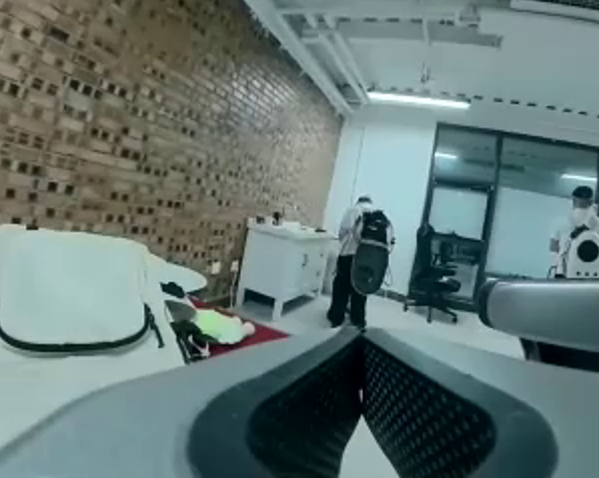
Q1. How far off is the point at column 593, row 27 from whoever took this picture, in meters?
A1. 1.001 meters.

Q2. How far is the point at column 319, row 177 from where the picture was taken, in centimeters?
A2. 379.3 centimeters.

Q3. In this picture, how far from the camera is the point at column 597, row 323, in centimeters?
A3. 8.7 centimeters.

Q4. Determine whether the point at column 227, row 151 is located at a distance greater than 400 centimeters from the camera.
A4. No.

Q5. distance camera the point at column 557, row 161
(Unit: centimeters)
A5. 309.7 centimeters.

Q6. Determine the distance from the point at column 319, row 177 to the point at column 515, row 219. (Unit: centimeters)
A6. 270.5 centimeters.

